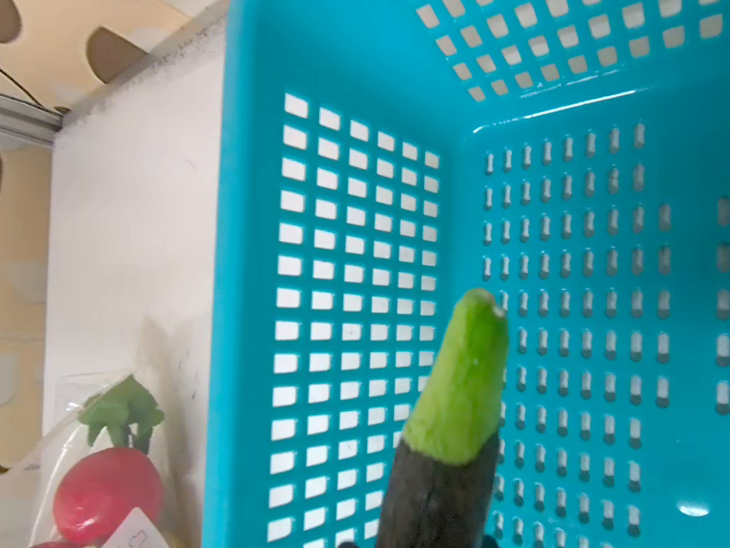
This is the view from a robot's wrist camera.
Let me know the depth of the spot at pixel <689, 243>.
6.0 inches.
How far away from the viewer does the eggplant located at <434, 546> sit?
2.5 inches.
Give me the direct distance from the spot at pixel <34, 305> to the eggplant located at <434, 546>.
27.9 inches.
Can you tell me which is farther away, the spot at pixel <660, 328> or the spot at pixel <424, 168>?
The spot at pixel <424, 168>.
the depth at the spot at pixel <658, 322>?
6.1 inches.
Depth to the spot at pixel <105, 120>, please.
20.0 inches.
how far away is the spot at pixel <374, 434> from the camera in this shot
7.2 inches.
